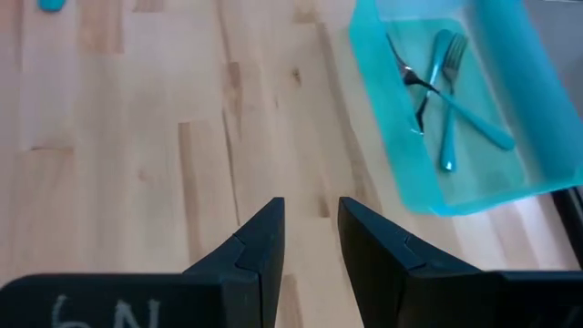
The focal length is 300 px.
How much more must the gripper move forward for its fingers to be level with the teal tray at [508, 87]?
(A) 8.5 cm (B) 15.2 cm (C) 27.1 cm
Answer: (C) 27.1 cm
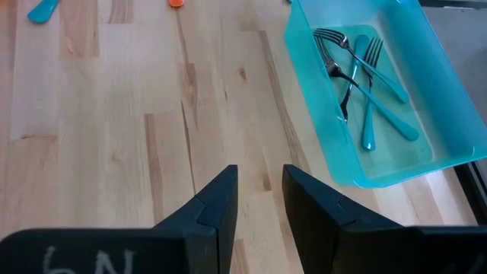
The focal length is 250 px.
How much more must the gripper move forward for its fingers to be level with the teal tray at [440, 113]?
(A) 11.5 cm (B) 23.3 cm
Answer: (B) 23.3 cm
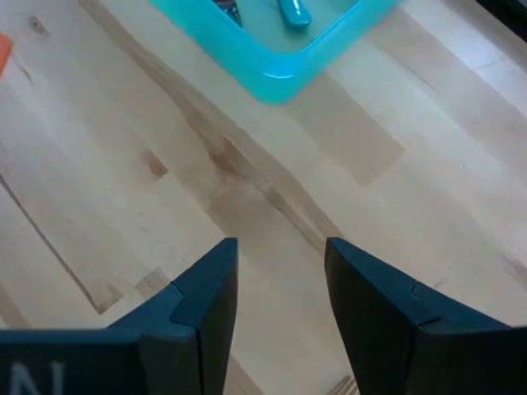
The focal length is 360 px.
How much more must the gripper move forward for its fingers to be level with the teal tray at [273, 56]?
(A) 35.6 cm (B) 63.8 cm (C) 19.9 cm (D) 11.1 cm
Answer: (D) 11.1 cm
